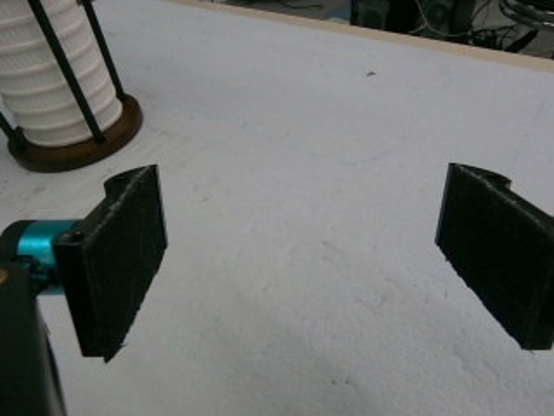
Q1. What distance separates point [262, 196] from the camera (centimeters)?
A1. 24.0 cm

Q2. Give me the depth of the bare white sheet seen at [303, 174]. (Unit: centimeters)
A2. 25.3 cm

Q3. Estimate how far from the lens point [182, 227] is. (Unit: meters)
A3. 0.226 m

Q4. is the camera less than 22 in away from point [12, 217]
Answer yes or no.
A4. yes

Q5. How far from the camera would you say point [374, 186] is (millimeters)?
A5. 238 mm

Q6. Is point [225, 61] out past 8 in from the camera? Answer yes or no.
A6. yes

